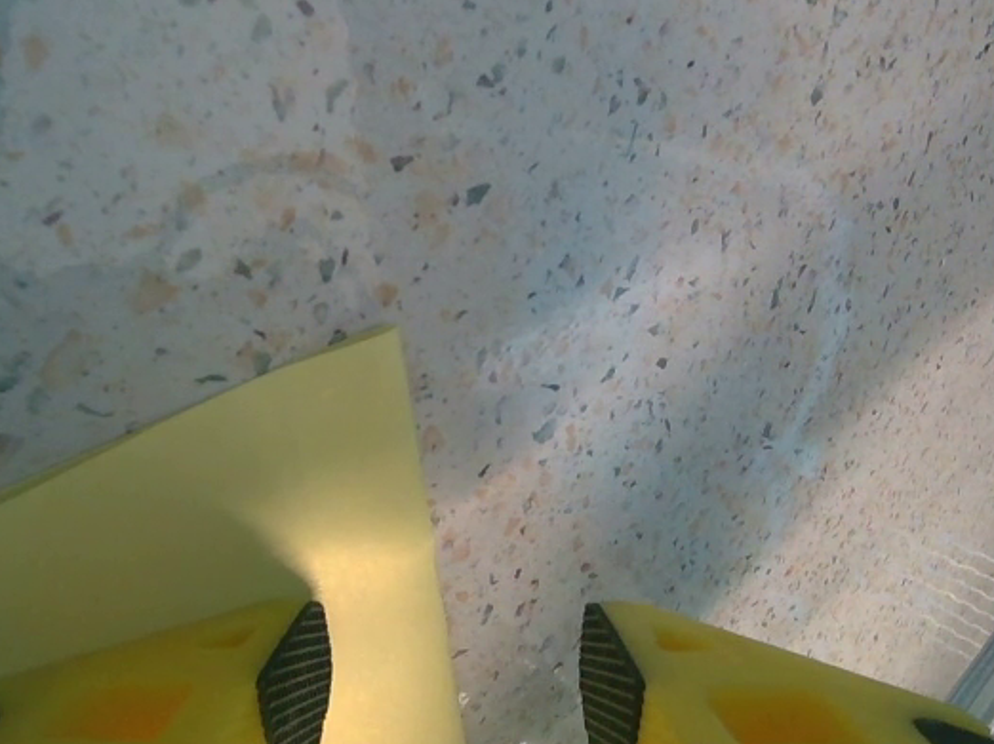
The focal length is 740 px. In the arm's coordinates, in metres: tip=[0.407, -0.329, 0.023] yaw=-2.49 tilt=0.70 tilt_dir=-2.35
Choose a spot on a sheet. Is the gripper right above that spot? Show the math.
Sheet: at (212, 514)
Spot straight below the gripper: (401, 590)
Offset right in the image ~ -0.024 m
Offset up in the image ~ 0.022 m
Image right, in the arm's axes = (cos(yaw), sin(yaw)) = (cos(-2.49), sin(-2.49)) = (-0.795, -0.606)
Image up, in the arm's axes = (-sin(yaw), cos(yaw)) = (0.606, -0.795)
Move = offset right * image right + offset up * image up = -0.024 * (-0.795, -0.606) + 0.022 * (0.606, -0.795) = (0.032, -0.003) m
Target = tip + move = (0.407, -0.329) + (0.032, -0.003) = (0.439, -0.332) m
Length of the move = sqrt(0.032**2 + (-0.003)**2) = 0.032 m
Lined up (within 0.02 m)? 0.032 >= 0.02, so no
